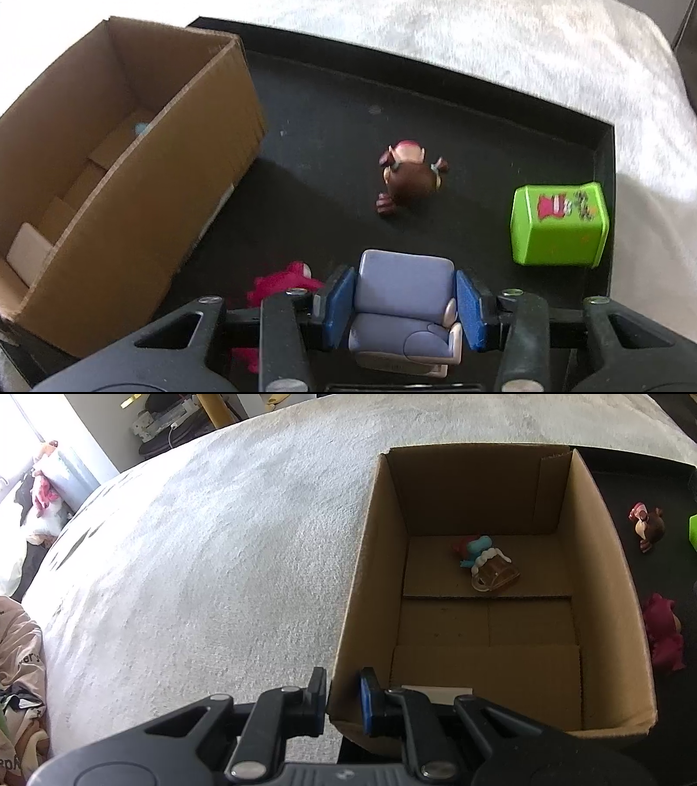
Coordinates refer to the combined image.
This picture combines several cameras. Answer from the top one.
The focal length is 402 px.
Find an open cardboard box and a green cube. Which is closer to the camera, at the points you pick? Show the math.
Open cardboard box: at (125, 172), depth ~ 14.2 cm
Green cube: at (559, 223), depth ~ 20.0 cm
Compare the depths: 14.2 < 20.0
Answer: open cardboard box
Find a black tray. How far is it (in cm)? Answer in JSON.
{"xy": [447, 103], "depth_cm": 31.3}
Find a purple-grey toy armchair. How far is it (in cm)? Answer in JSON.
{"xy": [404, 307], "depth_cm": 12.4}
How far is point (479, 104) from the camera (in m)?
0.30
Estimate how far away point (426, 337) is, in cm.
11.9
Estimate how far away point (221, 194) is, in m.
0.21
